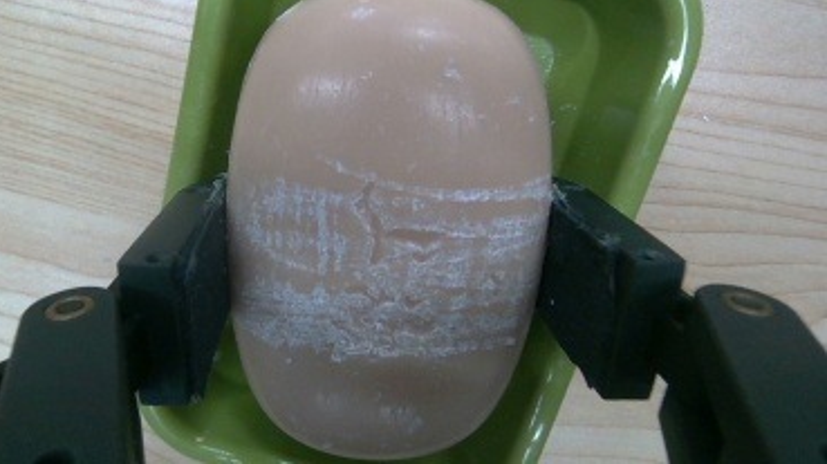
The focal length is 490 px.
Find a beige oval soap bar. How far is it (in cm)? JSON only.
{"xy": [388, 153], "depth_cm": 7.1}
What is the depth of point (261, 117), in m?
0.075
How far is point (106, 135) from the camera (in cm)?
12.9
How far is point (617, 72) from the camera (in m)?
0.098
